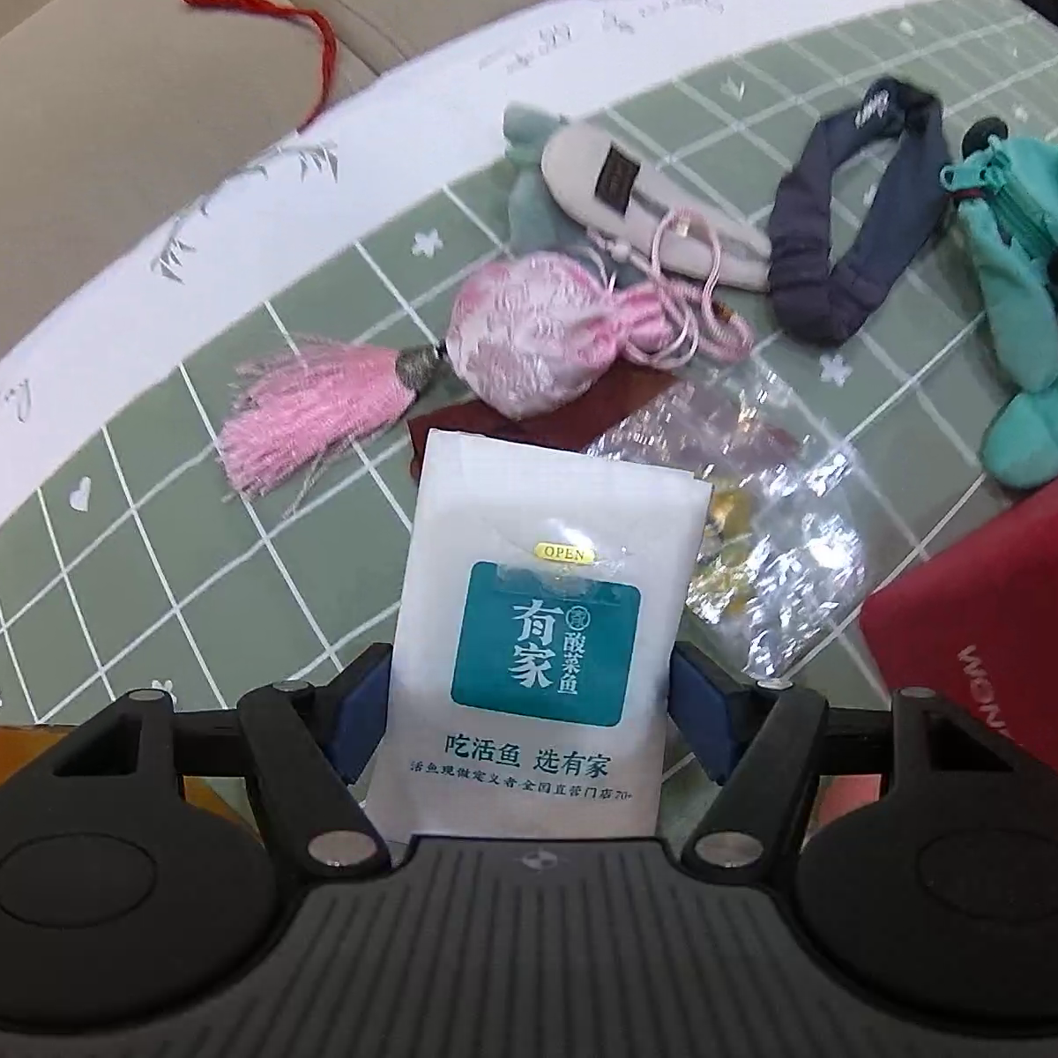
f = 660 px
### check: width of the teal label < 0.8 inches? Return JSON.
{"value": false}

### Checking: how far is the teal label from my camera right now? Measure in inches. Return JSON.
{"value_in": 5}

